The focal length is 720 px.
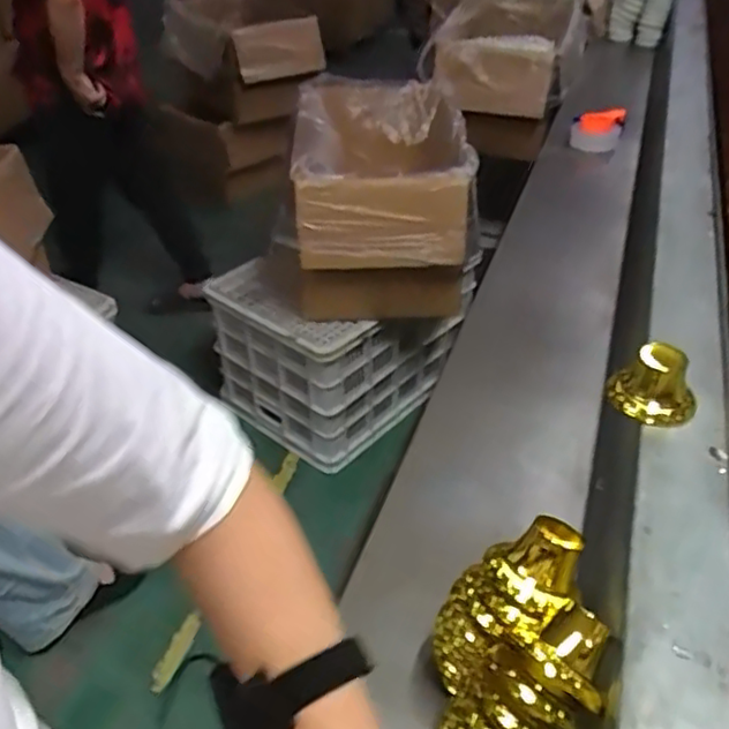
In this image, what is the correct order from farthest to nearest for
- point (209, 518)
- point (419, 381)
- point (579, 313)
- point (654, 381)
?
point (419, 381) > point (579, 313) > point (654, 381) > point (209, 518)

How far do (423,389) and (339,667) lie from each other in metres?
1.797

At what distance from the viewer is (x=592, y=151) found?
6.144 ft

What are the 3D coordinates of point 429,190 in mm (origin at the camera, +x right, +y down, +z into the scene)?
(143, -381, 1572)

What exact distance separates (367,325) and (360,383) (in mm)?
185

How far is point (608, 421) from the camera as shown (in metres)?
1.012

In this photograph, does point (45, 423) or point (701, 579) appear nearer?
point (45, 423)

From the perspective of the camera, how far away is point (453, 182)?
1569 mm

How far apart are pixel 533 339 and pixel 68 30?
1428 millimetres

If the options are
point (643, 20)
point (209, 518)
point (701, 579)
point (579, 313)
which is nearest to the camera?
point (209, 518)

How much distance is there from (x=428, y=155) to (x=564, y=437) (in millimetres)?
1015

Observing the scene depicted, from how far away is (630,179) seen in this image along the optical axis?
176.9cm

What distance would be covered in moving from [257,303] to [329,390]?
0.948 feet

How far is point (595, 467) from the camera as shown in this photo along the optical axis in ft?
3.276

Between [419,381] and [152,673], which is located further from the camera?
[419,381]

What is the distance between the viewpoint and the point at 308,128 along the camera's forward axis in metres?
1.735

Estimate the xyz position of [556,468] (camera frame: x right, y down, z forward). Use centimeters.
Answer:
(27.2, 14.8, 101.5)

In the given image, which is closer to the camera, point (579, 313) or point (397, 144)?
point (579, 313)

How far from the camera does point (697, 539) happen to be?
0.677m

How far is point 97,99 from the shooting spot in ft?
6.569

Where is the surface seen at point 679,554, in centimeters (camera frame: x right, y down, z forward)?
(29.4, 17.7, 66.8)

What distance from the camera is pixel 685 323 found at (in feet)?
3.301

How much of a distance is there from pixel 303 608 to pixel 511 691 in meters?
0.278
